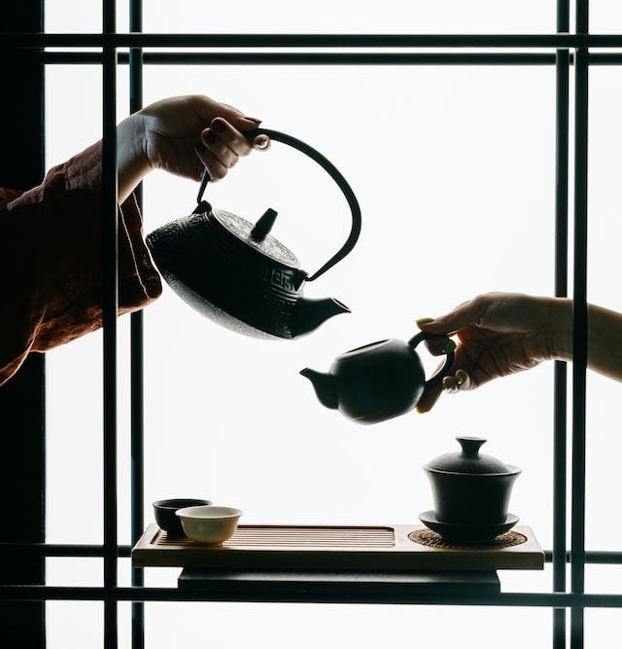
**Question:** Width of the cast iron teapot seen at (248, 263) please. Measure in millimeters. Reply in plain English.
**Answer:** The real width of the cast iron teapot seen at (248, 263) is roughly 195 mm.

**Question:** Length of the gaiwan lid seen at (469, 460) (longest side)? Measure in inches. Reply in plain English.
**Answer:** The overall length of the gaiwan lid seen at (469, 460) works out to 3.9 in.

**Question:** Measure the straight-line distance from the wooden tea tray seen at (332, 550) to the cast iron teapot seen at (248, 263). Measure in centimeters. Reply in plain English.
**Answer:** As the crow flies, the wooden tea tray seen at (332, 550) to the cast iron teapot seen at (248, 263) is 32.5 cm.

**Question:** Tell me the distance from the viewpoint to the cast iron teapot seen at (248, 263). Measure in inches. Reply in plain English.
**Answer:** The camera sees the cast iron teapot seen at (248, 263) at a depth of 45.5 in.

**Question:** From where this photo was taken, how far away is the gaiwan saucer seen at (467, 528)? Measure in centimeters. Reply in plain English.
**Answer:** The gaiwan saucer seen at (467, 528) is at a depth of 120.1 cm.

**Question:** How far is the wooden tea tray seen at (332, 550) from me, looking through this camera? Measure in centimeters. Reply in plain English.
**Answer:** The z-distance from the camera to the wooden tea tray seen at (332, 550) is 119.3 cm.

